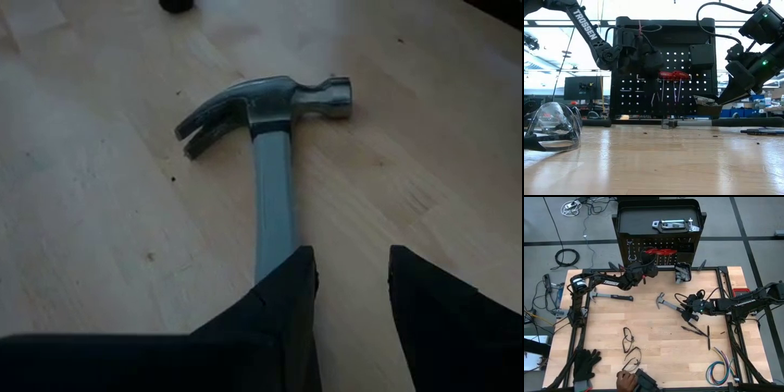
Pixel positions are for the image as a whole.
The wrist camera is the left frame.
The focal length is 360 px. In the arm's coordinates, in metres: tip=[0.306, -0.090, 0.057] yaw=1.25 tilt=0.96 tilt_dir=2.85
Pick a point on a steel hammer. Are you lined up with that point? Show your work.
Steel hammer: pixel (273, 163)
Where the gripper would land if lowered vertically: (344, 318)
Error right in the image ≈ -0.036 m
Error up in the image ≈ 0.079 m
Image right, in the arm's axes = (cos(yaw), sin(yaw)) = (cos(1.25), sin(1.25)) = (0.315, 0.949)
Image up, in the arm's axes = (-sin(yaw), cos(yaw)) = (-0.949, 0.315)
Move = error right × image right + error up × image up = -0.036 × (0.315, 0.949) + 0.079 × (-0.949, 0.315) = (-0.086, -0.009) m
New position = tip + move = (0.306, -0.090) + (-0.086, -0.009) = (0.220, -0.099) m
Length of the move = √((-0.086)² + (-0.009)²) = 0.086 m
Lined up (within 0.02 m)? 0.086 ≥ 0.02, so no
